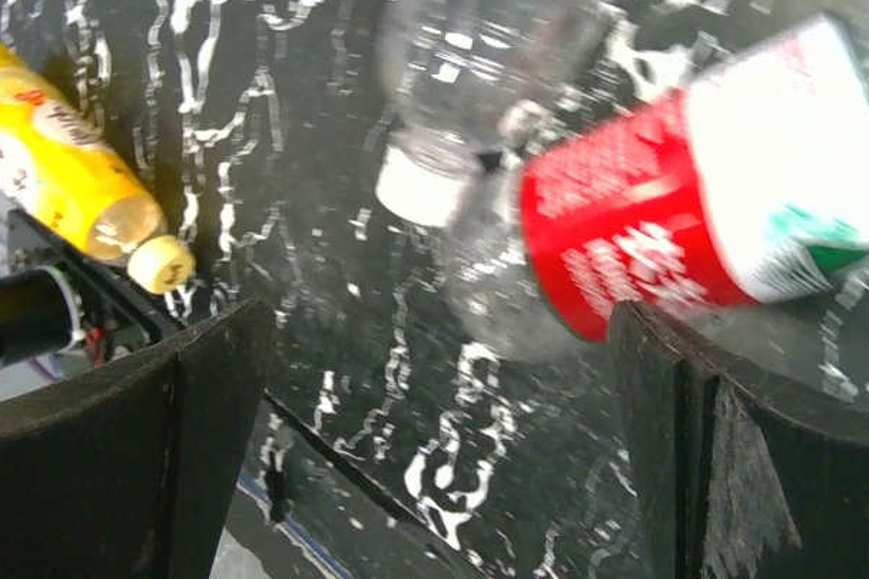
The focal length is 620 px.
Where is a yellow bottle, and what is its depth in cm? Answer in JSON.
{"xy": [2, 116], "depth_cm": 35.5}
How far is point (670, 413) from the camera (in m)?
0.106
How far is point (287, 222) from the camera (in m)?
0.320
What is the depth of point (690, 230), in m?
0.148
